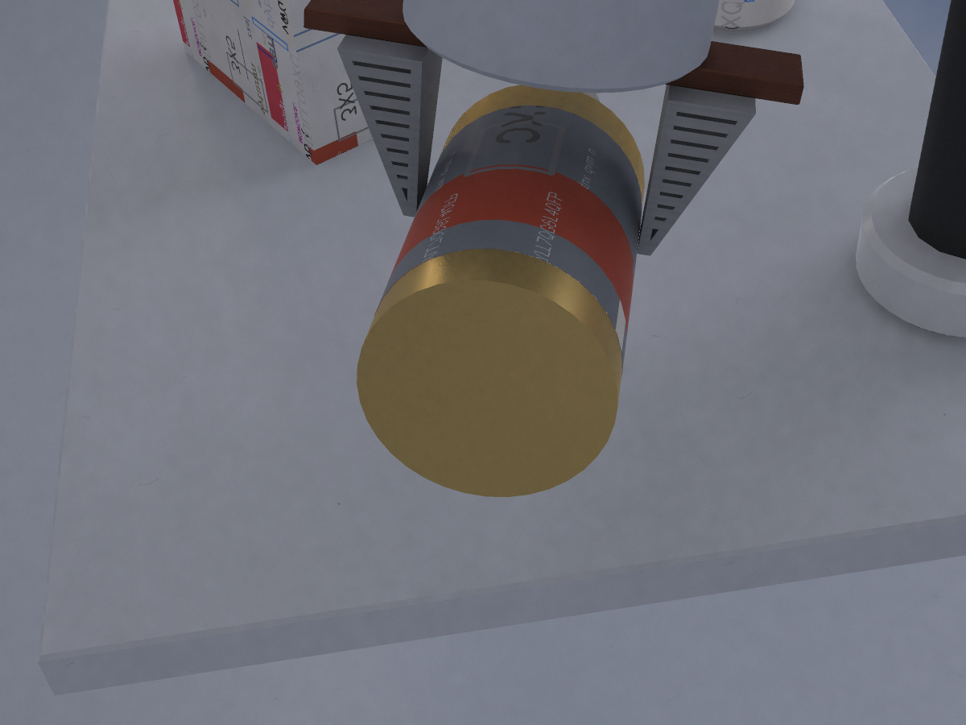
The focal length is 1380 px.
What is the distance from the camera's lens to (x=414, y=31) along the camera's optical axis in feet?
1.17

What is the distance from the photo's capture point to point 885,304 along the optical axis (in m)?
0.70

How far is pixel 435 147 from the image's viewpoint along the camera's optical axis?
83.0 centimetres

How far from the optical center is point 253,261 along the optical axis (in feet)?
2.50

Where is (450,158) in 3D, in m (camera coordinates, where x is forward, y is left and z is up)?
(0.396, 0.009, 0.058)

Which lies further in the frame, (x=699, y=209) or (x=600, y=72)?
(x=699, y=209)

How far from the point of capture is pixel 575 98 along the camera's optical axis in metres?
0.41

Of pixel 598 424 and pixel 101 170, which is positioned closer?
pixel 598 424

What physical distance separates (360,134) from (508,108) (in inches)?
17.18

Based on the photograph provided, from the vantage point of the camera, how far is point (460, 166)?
1.255 ft

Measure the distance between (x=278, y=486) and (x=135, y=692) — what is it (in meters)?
1.01

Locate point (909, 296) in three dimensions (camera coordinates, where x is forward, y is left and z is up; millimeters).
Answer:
(682, -210, 33)

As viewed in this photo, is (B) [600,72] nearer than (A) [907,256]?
Yes

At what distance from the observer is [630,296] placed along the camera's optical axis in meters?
0.37

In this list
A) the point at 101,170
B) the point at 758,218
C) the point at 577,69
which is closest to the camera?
the point at 577,69

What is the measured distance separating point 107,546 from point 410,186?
1.001 ft

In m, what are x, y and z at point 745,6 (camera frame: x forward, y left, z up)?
(0.882, -0.168, 0.227)

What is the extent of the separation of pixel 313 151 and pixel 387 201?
6.0cm

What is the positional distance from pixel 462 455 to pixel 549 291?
0.05 meters

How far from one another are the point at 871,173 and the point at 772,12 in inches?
6.37

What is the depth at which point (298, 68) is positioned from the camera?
2.548 feet

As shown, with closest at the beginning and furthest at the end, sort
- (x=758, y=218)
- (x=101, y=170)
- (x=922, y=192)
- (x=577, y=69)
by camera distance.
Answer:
1. (x=577, y=69)
2. (x=922, y=192)
3. (x=758, y=218)
4. (x=101, y=170)

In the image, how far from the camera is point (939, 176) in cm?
65.9
